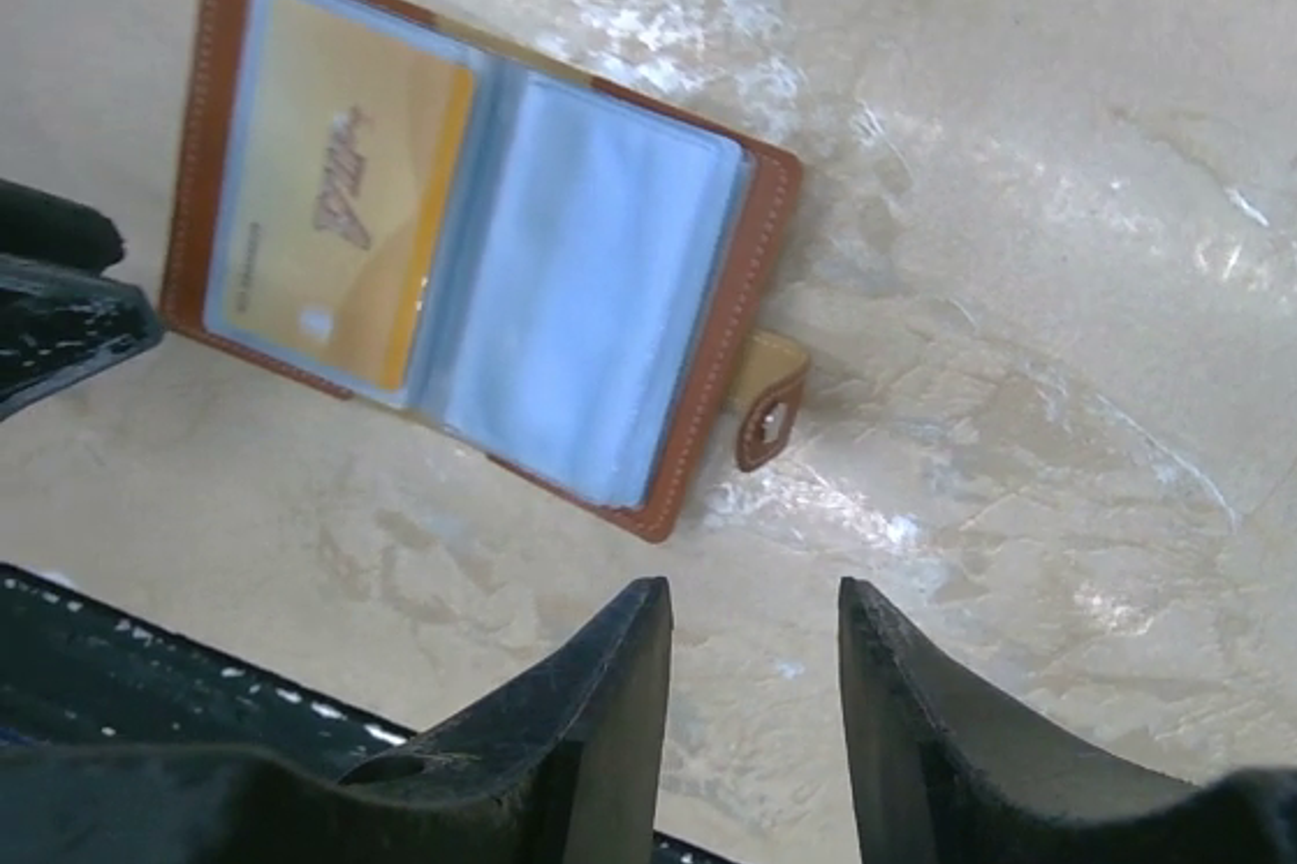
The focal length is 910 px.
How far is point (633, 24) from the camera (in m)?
0.22
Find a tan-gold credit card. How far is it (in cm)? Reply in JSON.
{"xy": [353, 112], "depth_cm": 22.1}
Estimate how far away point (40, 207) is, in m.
0.19
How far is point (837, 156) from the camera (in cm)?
22.1
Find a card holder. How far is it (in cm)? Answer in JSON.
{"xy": [445, 228], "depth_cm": 22.7}
